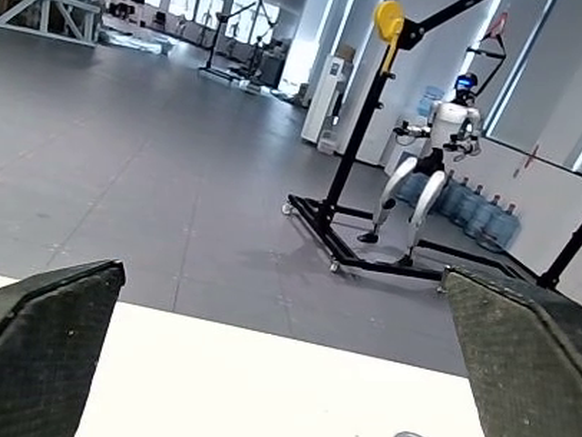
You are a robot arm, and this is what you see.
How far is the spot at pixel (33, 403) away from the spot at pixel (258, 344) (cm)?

37.7 cm

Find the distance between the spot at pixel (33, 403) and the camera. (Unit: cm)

6.8 cm

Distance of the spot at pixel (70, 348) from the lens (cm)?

8.0 cm

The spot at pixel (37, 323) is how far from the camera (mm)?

72 mm

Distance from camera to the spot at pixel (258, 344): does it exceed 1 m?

no

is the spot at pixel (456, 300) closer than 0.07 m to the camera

no

